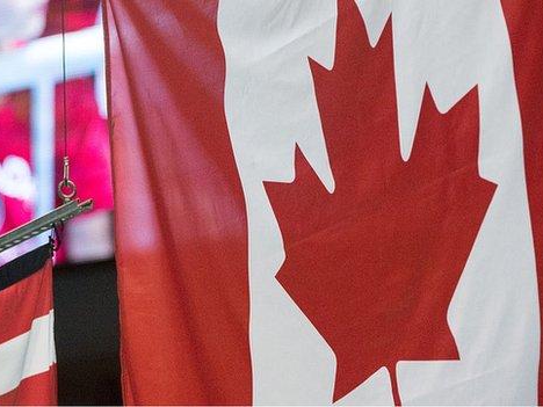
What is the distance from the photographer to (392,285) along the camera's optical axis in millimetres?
7065

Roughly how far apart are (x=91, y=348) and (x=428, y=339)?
1370 mm

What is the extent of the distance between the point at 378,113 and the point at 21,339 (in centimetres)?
119

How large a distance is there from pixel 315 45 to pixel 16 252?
140 cm

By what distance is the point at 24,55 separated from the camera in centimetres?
814

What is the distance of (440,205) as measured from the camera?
7.14 m

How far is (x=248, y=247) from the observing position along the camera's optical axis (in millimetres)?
7074

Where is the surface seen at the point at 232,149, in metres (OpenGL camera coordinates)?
(-0.11, 0.15, -7.12)

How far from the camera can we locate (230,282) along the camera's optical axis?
275 inches

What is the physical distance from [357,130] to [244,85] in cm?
34

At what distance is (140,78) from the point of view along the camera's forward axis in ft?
23.3

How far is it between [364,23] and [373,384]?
3.33 ft

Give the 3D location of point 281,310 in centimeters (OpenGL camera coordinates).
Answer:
(3, -29, -703)

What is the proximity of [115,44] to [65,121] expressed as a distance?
1.82 ft

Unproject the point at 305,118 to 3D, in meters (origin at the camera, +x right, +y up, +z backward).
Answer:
(0.09, 0.23, -7.19)

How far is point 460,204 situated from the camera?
715 cm

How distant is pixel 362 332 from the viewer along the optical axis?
23.0 feet

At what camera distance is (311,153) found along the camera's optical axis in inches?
282
